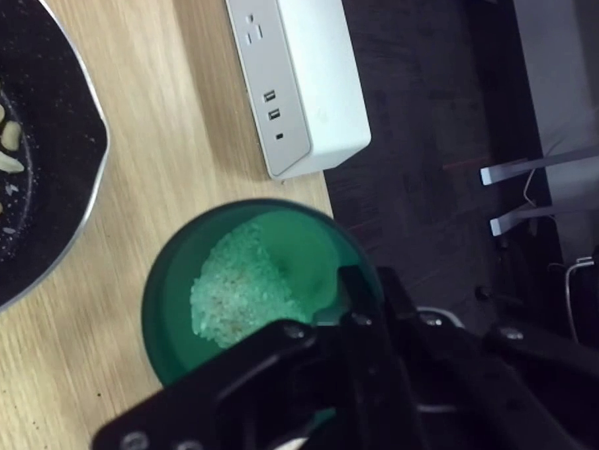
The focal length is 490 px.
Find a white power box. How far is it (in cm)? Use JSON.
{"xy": [291, 32], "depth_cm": 34.9}
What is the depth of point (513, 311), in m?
3.004
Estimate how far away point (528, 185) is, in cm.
335.6
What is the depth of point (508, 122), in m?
3.177
